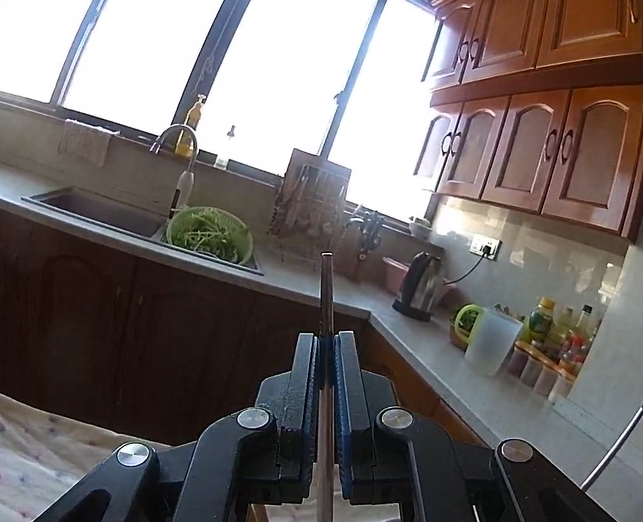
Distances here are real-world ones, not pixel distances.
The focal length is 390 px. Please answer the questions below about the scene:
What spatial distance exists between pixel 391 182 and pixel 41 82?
1816mm

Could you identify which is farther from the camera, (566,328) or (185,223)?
(185,223)

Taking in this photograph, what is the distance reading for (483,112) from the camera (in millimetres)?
1352

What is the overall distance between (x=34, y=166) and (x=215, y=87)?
0.880 meters

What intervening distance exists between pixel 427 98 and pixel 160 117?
1.243 meters

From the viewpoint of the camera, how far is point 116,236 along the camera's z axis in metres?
0.974

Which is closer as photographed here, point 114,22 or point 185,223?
point 185,223

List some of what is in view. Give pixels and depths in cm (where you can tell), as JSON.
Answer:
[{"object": "thin dark metal utensil handle", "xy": [326, 297]}, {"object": "kettle", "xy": [419, 287], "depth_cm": 130.1}, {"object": "sink", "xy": [99, 208], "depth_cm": 126.5}]

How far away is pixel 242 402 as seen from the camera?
1.185 meters

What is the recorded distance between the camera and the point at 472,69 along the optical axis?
1260 mm

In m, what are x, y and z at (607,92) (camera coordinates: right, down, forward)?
(0.792, -0.455, 0.792)

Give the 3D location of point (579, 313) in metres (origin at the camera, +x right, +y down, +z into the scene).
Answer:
(0.809, 0.173, 1.027)

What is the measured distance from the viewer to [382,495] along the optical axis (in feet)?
0.224

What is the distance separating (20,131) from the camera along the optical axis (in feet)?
4.032

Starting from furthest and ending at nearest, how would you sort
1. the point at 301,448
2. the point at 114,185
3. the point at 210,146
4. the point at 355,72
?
the point at 355,72
the point at 210,146
the point at 114,185
the point at 301,448

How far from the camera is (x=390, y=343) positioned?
3.429 ft

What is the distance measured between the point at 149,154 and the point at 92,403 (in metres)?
0.959

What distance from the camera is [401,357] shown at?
3.219ft
